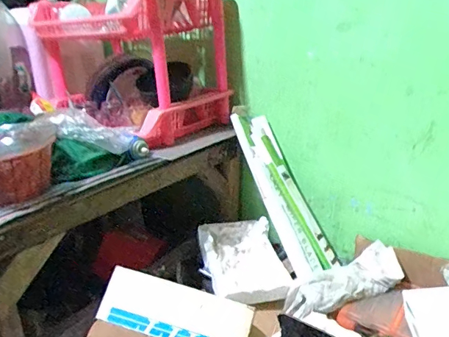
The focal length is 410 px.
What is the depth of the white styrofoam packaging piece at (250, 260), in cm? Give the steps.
Edge pixels: (200, 270), (288, 270)
Real size ≈ 22.5 cm
Size in pixels = 288 − 200 = 88 px
Distance = focal length × real size / size in pixels = 410 × 22.5 / 88 = 104.8 cm
